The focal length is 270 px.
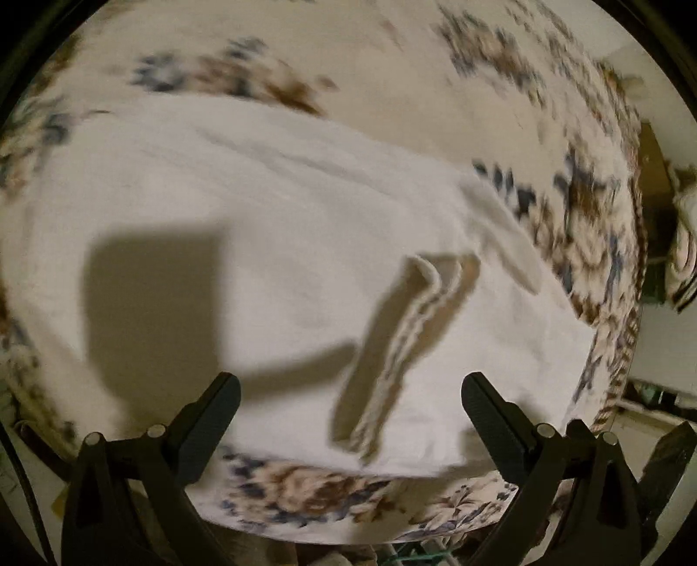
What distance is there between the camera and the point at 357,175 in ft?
0.53

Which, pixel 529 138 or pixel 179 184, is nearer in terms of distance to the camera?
pixel 179 184

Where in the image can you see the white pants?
(270, 227)

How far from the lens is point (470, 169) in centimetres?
18.4

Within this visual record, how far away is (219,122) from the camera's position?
134 mm

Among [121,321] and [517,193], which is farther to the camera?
[517,193]

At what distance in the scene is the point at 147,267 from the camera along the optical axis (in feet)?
0.42

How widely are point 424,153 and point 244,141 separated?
128mm

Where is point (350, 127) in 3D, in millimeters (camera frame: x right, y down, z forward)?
(1, -117, 160)

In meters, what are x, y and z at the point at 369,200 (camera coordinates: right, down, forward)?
(0.013, -0.061, 0.163)

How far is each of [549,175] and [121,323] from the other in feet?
1.31

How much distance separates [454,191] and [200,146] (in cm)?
18.1

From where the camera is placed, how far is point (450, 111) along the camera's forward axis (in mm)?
178

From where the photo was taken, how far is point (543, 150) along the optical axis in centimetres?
20.3

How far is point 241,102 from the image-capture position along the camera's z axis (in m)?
0.14

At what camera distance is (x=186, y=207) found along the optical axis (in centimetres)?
13.4

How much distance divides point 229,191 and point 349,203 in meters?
0.07
